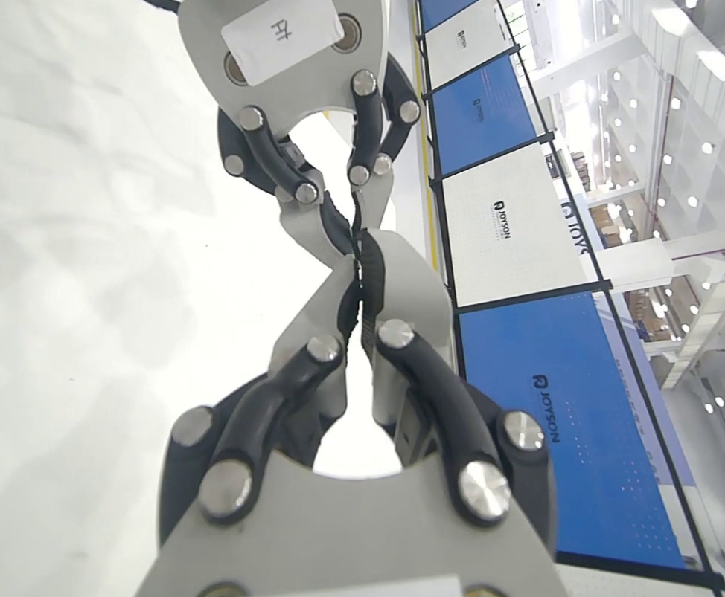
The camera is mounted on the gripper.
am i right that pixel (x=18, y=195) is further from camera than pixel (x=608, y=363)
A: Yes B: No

B

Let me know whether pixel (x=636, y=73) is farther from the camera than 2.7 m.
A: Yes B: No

A

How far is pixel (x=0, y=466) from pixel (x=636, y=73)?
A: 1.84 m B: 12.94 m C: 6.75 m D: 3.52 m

C

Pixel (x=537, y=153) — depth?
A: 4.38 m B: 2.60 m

B

